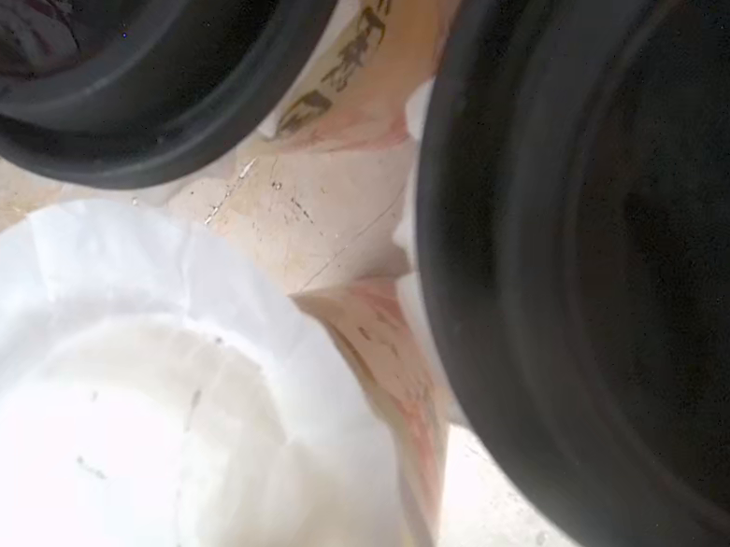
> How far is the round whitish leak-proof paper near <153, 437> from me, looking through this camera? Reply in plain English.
It's roughly 10.4 cm from the lens.
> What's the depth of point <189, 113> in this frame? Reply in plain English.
Looks like 9.7 cm.
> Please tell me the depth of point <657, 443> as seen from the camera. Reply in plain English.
Roughly 6.5 cm.
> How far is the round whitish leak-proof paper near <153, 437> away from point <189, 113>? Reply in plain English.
Estimated: 5.1 cm.
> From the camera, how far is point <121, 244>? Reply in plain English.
Close to 10.2 cm.
